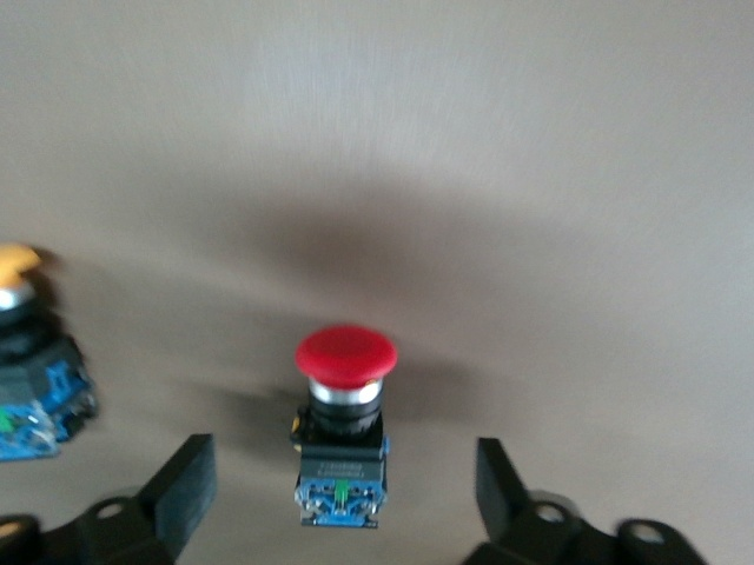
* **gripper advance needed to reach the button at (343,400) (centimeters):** 1
